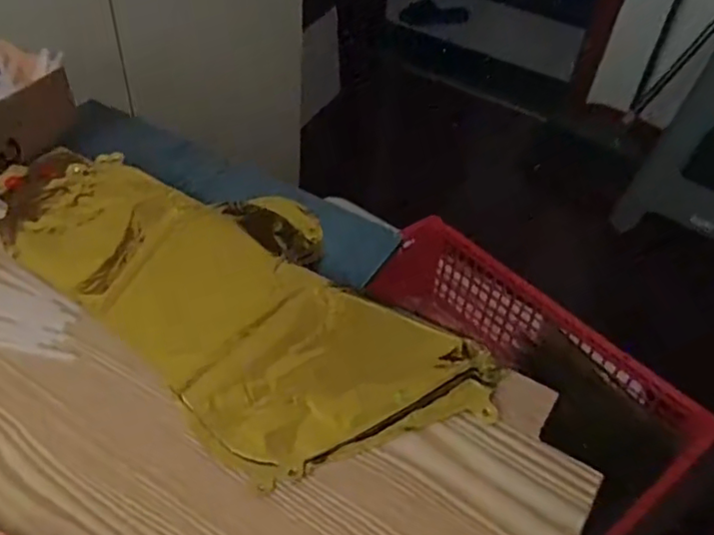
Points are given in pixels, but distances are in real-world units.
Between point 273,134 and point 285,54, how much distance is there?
0.078 meters

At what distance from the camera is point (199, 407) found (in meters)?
0.421

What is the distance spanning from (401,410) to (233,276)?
176mm

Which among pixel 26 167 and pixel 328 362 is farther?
pixel 26 167

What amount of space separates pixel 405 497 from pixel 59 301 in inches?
11.54

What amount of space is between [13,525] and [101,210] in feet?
0.916

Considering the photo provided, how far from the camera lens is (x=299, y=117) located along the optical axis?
0.641 meters

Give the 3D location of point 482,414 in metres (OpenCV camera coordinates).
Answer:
(0.081, 0.096, 0.433)

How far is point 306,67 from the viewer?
63.8 centimetres

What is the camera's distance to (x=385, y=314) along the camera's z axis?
0.491 m

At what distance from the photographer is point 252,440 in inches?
16.10

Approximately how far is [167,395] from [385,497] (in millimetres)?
157

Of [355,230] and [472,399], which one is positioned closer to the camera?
[472,399]

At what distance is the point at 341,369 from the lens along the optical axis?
450 mm

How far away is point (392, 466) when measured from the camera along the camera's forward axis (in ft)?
1.332

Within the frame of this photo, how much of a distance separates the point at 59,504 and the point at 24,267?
0.213 meters

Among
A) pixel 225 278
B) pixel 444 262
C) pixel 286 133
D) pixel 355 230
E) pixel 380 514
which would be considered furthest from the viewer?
pixel 444 262

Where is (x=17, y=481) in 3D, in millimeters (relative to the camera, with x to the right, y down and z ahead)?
(-209, 132, 378)

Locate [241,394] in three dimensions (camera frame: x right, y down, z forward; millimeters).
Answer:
(-79, 86, 433)

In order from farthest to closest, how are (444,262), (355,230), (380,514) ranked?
(444,262) > (355,230) > (380,514)

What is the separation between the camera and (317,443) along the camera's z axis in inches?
16.18

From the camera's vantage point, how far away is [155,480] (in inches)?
15.19

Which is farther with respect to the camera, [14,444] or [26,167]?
[26,167]
